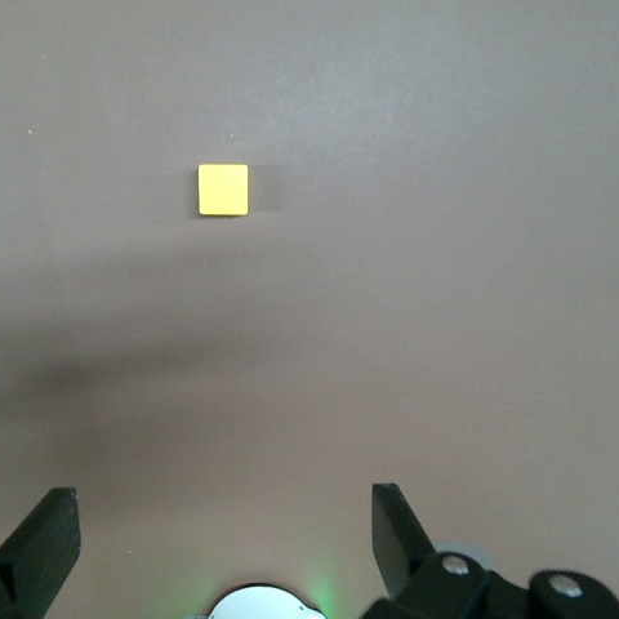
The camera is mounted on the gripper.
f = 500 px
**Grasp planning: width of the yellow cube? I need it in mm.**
50 mm

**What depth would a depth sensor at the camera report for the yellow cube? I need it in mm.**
520 mm

